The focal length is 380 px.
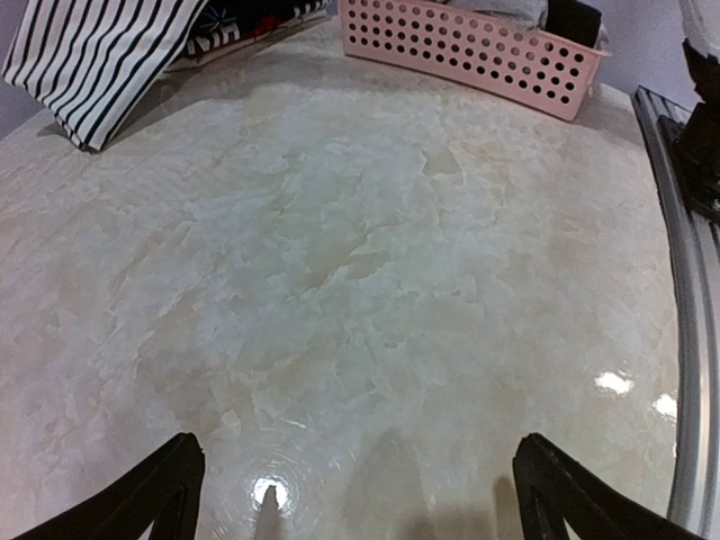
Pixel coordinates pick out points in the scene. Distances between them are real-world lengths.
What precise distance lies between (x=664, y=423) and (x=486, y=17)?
0.344 m

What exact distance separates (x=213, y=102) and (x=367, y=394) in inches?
12.11

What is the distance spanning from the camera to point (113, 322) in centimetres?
18.1

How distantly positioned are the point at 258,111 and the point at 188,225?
0.473 ft

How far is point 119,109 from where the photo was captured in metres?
0.281

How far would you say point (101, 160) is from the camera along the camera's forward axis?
0.277 m

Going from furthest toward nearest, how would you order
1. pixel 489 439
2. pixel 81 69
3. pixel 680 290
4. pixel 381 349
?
1. pixel 81 69
2. pixel 680 290
3. pixel 381 349
4. pixel 489 439

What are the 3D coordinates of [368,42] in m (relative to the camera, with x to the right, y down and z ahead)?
(0.012, -0.245, 0.374)

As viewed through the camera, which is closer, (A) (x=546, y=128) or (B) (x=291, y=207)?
(B) (x=291, y=207)

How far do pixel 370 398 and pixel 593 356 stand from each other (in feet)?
0.396

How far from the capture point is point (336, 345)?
0.586 feet

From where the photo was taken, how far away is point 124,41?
265 mm

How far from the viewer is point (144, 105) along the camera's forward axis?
1.105 ft

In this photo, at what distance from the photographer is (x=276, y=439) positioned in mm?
150

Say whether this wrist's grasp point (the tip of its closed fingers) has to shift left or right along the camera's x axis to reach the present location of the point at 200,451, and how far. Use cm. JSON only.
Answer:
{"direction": "left", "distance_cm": 4.5}

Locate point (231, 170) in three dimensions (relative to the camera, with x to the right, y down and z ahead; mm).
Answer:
(-91, -68, 262)

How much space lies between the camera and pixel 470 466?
0.467ft

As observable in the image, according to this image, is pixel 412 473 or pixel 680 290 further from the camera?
pixel 680 290

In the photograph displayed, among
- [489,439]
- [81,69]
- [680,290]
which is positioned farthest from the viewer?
[81,69]

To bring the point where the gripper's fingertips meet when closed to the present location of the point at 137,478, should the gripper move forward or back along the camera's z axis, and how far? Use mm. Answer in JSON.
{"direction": "back", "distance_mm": 27}

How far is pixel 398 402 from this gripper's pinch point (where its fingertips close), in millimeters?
72

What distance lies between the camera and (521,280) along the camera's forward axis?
0.204 metres

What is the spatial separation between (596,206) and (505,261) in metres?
0.109

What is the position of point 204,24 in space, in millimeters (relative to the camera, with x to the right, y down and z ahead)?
(-167, -262, 338)

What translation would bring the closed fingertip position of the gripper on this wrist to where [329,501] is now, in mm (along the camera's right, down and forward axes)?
(-12, 42, 41)

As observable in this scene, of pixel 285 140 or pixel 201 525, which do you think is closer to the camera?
pixel 201 525

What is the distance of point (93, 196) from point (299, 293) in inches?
7.65
